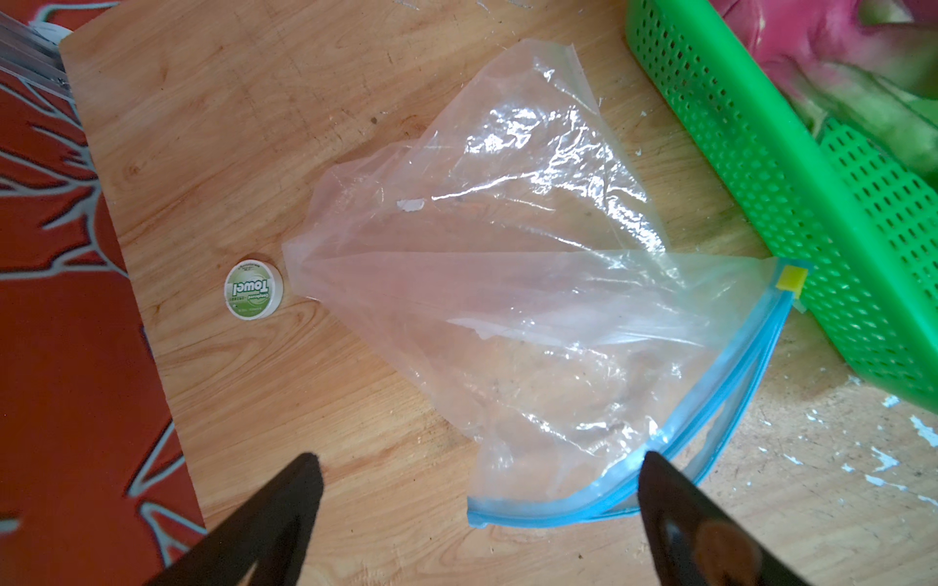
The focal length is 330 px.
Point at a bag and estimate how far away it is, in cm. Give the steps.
Pixel: (480, 245)
Edges: (431, 125), (699, 479)
Size in pixels = sqrt((699 - 431)^2 + (479 - 125)^2) = 444 px
Actual size: about 31.2 cm
Depth = focal length * actual size / size in pixels = 330 * 31.2 / 444 = 23.2 cm
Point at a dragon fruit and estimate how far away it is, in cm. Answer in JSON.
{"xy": [848, 55], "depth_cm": 19.9}
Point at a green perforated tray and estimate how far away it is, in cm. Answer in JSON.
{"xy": [838, 208], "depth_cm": 15.8}
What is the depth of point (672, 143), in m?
0.241
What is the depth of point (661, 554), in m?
0.084
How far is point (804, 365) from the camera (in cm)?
22.1
